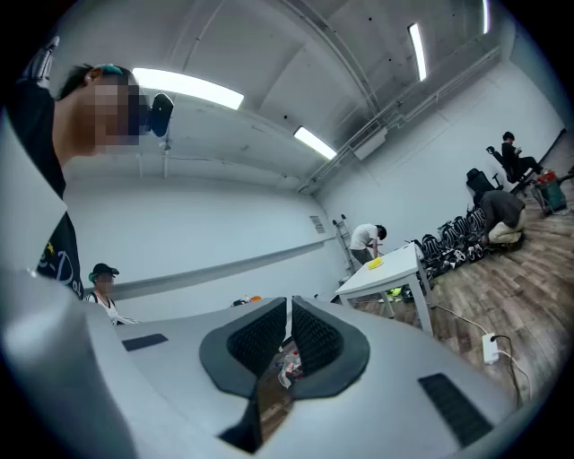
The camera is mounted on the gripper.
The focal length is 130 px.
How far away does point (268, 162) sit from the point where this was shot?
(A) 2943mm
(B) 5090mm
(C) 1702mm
A
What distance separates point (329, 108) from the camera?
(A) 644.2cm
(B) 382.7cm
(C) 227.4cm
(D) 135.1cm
C
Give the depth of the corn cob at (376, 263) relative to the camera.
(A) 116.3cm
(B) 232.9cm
A
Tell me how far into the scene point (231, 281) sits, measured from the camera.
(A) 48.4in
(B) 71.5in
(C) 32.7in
B
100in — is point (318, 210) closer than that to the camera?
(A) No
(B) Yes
A
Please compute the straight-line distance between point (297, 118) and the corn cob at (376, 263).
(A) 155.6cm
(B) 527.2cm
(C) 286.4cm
C
